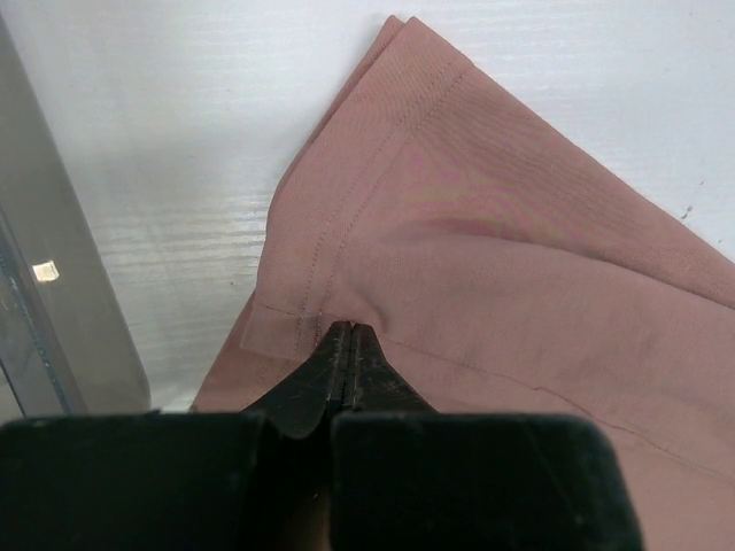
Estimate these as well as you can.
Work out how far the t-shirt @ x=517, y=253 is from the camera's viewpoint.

I'd estimate 16.8 centimeters.

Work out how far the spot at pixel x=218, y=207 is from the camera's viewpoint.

I'd estimate 16.9 centimeters.

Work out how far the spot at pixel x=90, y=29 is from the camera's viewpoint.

I'd estimate 15.7 centimeters.

